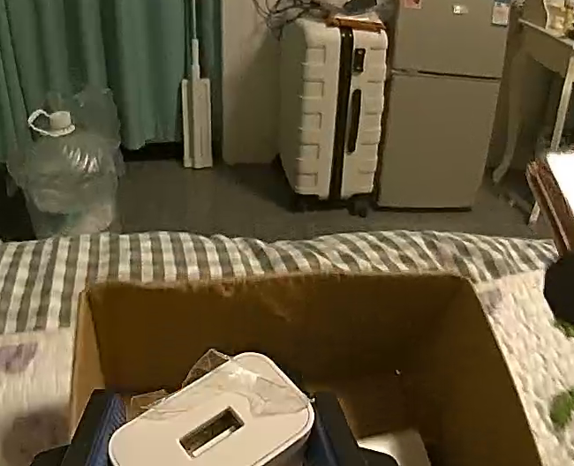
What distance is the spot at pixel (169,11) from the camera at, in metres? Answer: 1.911m
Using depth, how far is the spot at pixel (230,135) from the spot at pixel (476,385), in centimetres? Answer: 195.7cm
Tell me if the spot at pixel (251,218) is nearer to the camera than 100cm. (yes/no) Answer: no
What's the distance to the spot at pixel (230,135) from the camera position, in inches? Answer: 85.1in
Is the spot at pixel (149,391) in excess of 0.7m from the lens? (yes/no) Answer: no
